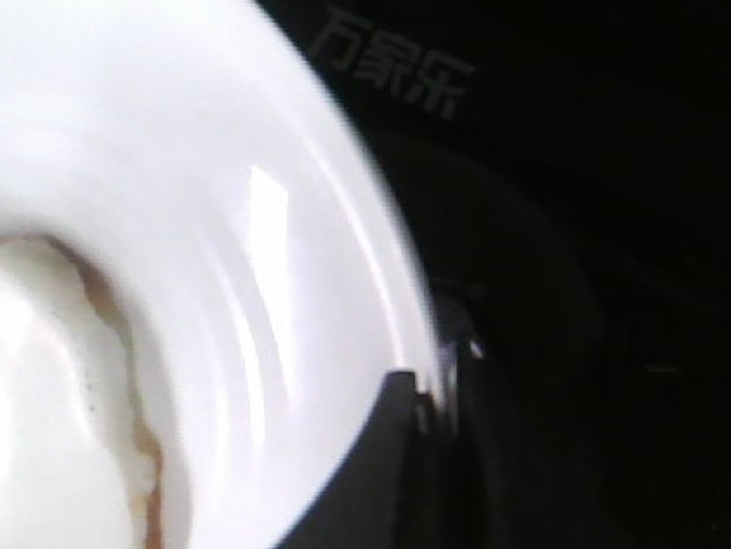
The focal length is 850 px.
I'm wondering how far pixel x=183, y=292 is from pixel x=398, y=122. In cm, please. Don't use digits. seven centimetres
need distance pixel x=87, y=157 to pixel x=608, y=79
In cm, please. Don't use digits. eleven centimetres
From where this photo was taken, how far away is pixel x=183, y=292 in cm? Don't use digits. seventeen centimetres
